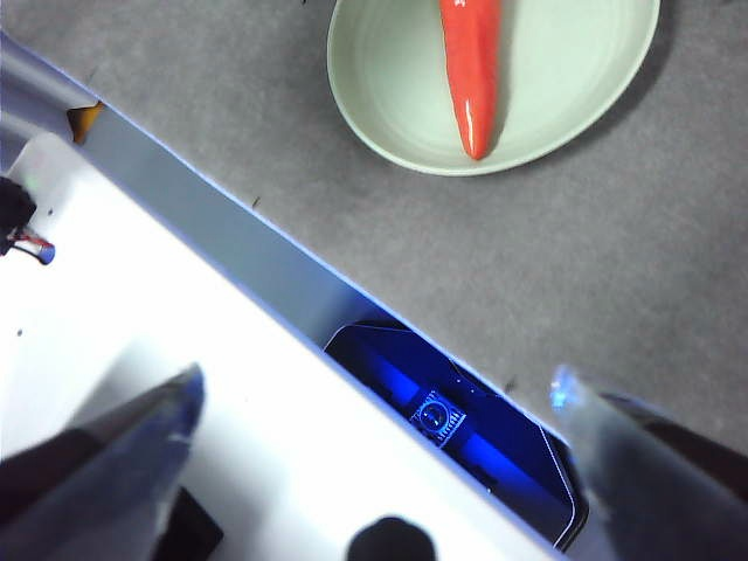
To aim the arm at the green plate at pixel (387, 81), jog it 0.1 inches right and 2.7 inches up.
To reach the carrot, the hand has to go right.
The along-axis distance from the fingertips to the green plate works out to 10.5 inches.
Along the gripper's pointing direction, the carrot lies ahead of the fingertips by 8.5 inches.
